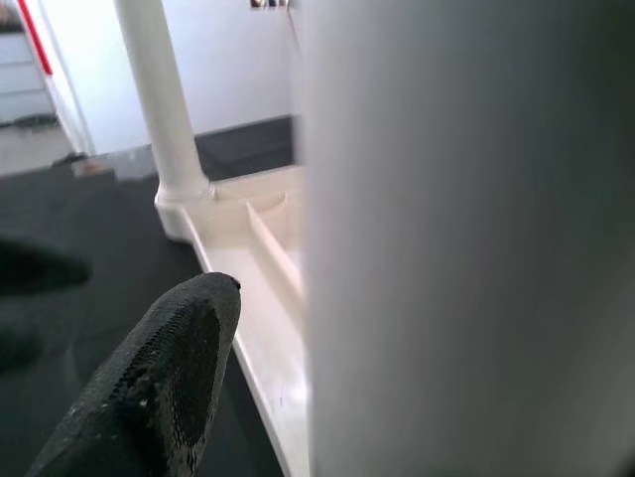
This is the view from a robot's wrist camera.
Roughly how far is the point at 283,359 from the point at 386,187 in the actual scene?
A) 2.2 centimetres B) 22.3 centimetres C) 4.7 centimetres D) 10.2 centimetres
B
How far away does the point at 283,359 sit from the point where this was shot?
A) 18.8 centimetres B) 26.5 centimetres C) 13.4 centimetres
B
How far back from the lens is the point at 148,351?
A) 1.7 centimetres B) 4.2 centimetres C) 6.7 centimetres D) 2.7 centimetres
C
